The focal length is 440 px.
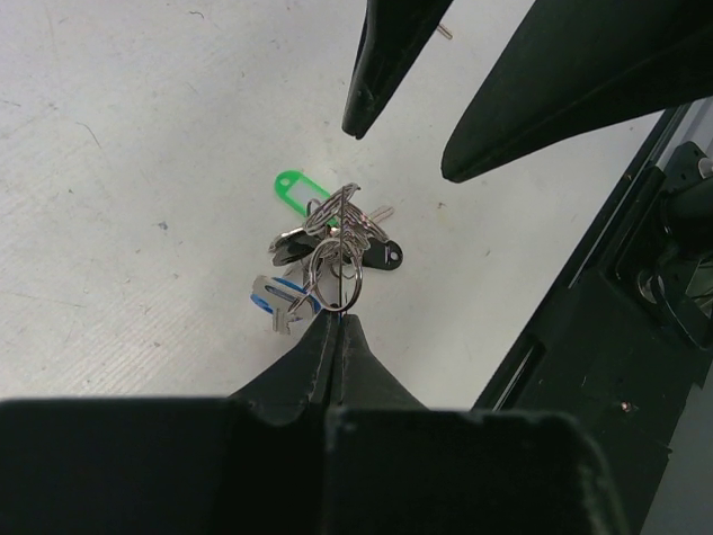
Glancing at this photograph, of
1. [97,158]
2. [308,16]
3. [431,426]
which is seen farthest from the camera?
[308,16]

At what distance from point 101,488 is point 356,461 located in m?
0.017

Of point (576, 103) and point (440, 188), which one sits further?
point (440, 188)

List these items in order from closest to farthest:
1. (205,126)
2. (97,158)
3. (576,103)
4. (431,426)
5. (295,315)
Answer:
(431,426) → (576,103) → (295,315) → (97,158) → (205,126)

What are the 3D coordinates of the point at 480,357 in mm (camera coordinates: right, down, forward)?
(86, 63, 307)

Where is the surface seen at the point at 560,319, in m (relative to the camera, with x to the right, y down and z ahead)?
(0.158, 0.040, 0.342)

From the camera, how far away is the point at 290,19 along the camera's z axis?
1.068ft

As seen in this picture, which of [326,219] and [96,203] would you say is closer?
[326,219]

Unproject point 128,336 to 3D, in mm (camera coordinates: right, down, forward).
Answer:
(-123, 37, 238)

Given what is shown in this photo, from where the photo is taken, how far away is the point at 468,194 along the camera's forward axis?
0.339 metres

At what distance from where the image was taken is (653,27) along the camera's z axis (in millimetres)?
64

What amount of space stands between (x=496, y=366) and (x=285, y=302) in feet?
0.665

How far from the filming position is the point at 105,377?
0.752 ft

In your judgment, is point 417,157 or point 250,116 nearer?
point 250,116

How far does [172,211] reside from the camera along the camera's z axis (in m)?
0.263

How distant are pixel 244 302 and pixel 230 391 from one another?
0.169 ft

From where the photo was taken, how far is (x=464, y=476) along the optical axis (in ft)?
0.099

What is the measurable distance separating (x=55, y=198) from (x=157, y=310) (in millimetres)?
83

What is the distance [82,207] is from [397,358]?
0.677 feet

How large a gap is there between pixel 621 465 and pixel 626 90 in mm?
339

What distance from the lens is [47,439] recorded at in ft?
0.104

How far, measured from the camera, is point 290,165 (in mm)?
296

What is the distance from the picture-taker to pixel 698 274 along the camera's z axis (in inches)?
15.60
